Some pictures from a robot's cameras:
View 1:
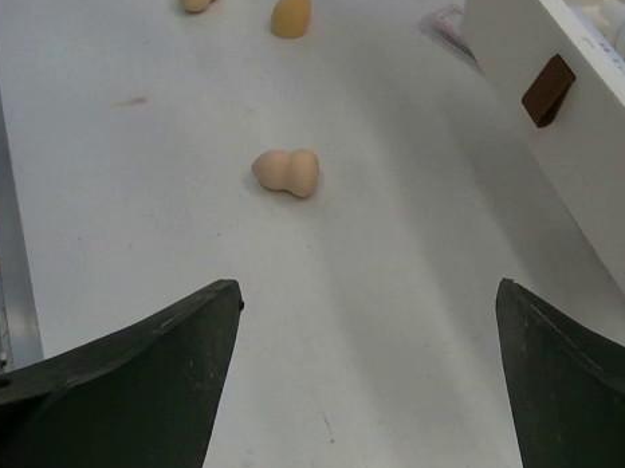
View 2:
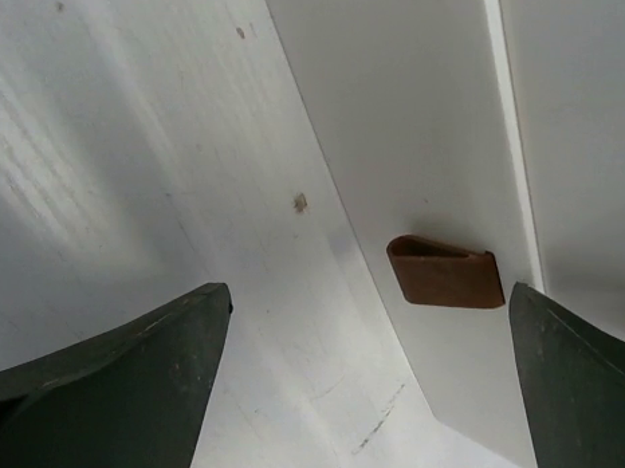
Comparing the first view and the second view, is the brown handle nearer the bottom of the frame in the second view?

yes

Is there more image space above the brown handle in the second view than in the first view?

yes

